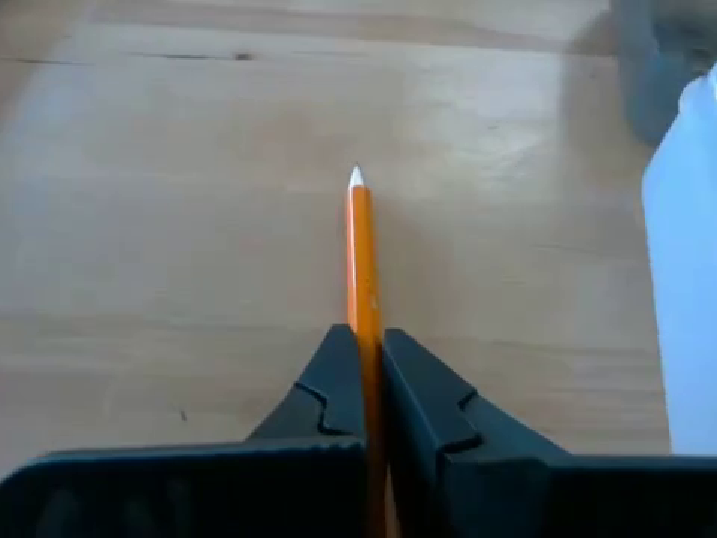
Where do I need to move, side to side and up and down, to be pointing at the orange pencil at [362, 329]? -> 0.5 centimetres to the left and 1.1 centimetres up.
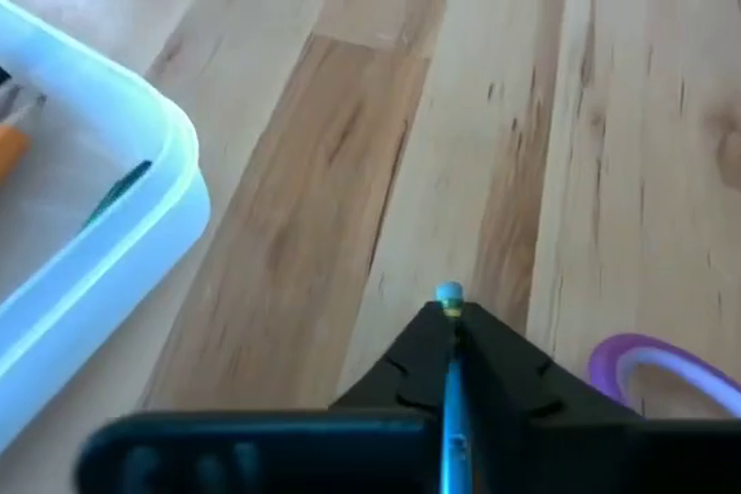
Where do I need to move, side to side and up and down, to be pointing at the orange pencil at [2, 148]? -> 10.5 centimetres to the left and 4.3 centimetres up.
